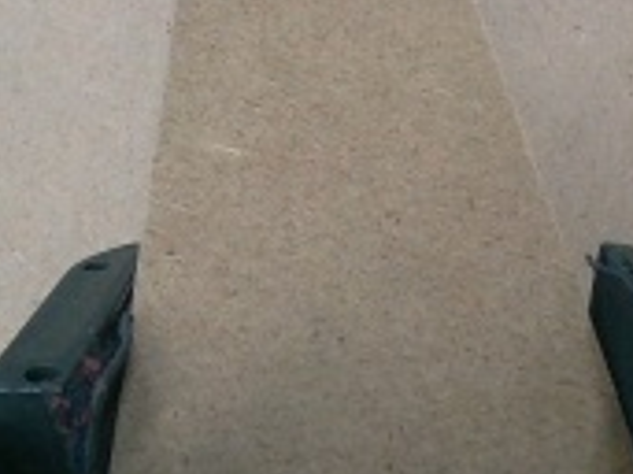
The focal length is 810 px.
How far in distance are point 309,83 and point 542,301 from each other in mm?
45

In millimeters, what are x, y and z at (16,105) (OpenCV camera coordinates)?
(-62, -27, 168)

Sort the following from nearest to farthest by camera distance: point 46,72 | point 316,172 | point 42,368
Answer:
point 42,368, point 316,172, point 46,72

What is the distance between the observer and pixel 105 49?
0.568ft

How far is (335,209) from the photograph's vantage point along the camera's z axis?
0.098m

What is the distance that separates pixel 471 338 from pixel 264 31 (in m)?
0.059

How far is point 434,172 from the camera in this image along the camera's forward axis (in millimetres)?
104

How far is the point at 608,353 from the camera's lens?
0.290 ft

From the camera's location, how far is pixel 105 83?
6.73 inches

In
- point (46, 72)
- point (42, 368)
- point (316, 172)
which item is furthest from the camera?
point (46, 72)

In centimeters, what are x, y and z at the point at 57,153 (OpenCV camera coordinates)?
(-5.3, -1.7, 16.5)

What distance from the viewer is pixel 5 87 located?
169 millimetres

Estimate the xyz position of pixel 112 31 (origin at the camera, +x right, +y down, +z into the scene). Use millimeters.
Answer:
(-44, -44, 174)

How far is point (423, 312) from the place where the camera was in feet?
0.294

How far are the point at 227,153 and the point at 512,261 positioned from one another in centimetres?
3.7

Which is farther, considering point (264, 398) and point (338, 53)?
point (338, 53)

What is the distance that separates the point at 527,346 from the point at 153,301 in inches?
1.63

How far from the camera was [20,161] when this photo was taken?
16.4cm

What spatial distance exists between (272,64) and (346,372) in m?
0.051

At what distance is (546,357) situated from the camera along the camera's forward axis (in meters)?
0.088

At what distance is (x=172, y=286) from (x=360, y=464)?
28mm

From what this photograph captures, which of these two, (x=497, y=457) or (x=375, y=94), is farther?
(x=375, y=94)

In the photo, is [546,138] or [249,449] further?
[546,138]
